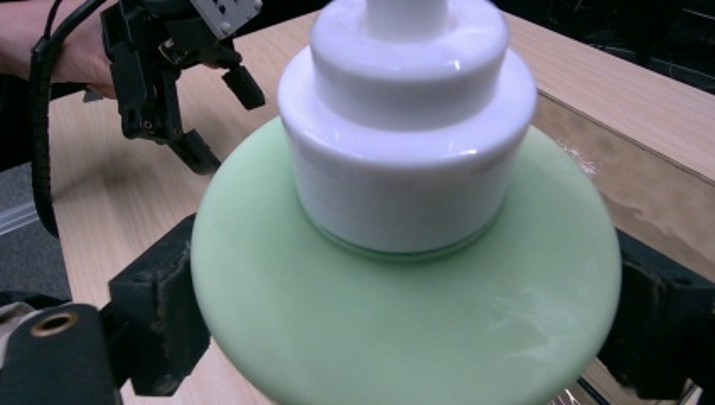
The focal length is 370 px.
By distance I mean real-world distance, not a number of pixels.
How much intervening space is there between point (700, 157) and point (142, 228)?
0.490 metres

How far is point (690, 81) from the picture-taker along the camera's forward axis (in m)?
1.417

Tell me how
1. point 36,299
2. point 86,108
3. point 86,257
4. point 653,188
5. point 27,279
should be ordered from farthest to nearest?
1. point 27,279
2. point 86,108
3. point 36,299
4. point 86,257
5. point 653,188

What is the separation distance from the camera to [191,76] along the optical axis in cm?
45.8

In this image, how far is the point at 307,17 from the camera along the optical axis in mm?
557

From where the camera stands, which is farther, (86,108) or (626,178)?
(86,108)

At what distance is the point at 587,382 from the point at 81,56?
40.1cm

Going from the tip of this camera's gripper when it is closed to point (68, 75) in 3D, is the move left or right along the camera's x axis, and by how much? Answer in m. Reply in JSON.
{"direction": "left", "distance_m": 0.229}

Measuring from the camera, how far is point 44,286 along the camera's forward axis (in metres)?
1.103

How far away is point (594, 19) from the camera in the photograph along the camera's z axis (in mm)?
1416

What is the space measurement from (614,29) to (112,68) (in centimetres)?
174.0

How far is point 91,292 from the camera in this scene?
266 millimetres

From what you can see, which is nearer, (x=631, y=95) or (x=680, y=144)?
(x=680, y=144)

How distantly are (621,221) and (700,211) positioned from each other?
0.164 ft

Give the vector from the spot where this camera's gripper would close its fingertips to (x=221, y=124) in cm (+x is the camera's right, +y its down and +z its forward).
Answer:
(-15.3, -9.0, 27.9)

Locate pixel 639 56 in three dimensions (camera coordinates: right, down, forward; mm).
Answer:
(1074, -552, 1380)

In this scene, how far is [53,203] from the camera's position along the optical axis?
0.325m

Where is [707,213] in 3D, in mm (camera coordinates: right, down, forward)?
(212, 7, 220)

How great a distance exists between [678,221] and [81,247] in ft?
1.429

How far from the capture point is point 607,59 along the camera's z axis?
1.431 ft

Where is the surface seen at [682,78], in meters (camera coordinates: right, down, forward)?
(1.271, -0.483, 1.425)

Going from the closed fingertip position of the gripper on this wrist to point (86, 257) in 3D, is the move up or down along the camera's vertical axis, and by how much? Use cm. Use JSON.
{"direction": "down", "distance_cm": 3.7}

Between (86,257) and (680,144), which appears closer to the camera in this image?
(86,257)

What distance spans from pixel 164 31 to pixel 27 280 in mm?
1281

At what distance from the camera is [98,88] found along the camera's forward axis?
29.4 centimetres

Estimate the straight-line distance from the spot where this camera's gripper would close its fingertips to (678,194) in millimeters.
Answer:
225

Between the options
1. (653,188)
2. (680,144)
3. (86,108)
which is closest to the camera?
(653,188)
